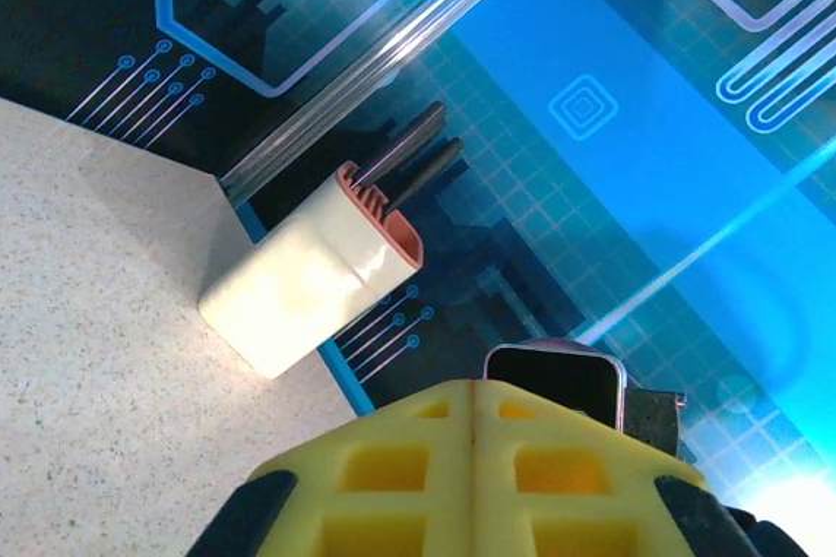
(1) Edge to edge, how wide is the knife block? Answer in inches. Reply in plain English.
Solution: The real width of the knife block is roughly 4.8 inches.
